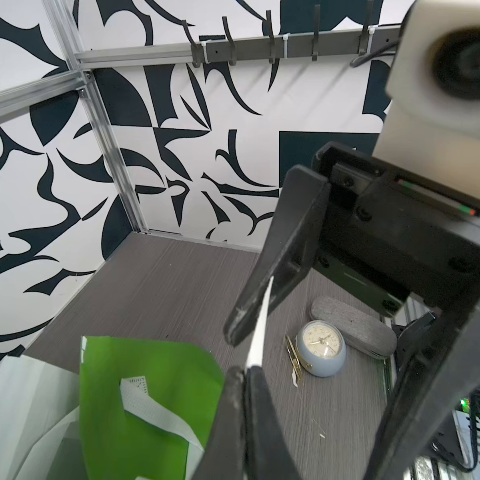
If the small round clock were pushed to the green gift bag @ (130, 451), would it move closer to the viewer or farther from the viewer? Answer: Closer.
To move away from the green gift bag @ (130, 451), should the gripper go up or down in the image? Answer: Up.
in this photo, which way does the small round clock have to slide to end up at the green gift bag @ (130, 451): right or left? Answer: Left.
